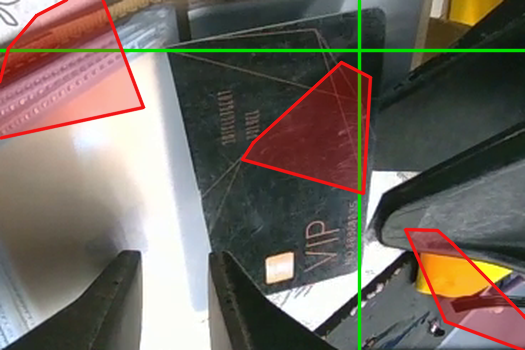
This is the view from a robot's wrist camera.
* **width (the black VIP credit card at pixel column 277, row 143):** 46mm
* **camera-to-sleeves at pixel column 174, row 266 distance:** 168mm
